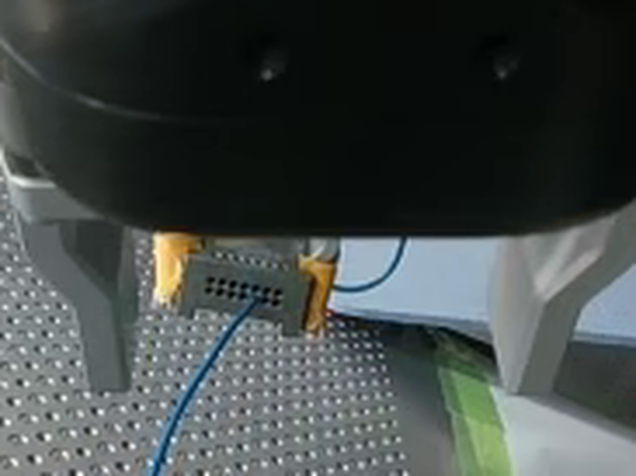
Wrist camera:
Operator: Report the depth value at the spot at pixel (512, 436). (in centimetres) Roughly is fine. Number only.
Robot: 74
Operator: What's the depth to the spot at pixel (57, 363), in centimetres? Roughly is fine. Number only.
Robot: 55
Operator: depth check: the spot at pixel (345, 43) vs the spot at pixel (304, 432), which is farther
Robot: spot at pixel (304, 432)
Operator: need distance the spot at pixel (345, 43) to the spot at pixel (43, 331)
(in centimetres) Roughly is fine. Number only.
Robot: 53
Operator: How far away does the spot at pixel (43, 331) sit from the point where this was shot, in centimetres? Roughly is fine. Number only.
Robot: 58
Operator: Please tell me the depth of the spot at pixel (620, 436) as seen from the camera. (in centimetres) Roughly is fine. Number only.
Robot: 83
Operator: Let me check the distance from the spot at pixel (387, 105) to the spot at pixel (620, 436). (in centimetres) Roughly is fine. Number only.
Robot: 80
